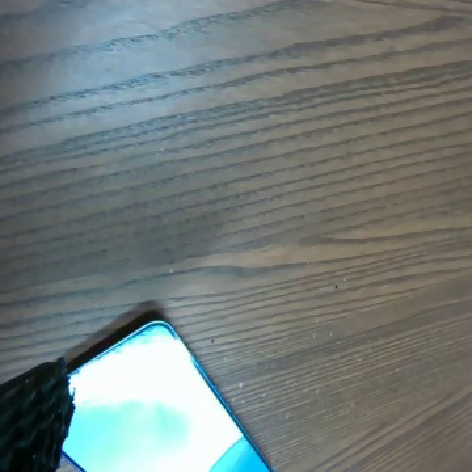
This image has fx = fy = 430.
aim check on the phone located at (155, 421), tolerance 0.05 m nope
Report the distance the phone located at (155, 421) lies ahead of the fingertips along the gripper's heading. About 84 mm along the axis.
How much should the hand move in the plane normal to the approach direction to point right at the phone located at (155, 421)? You'd move 61 mm left and 110 mm down.
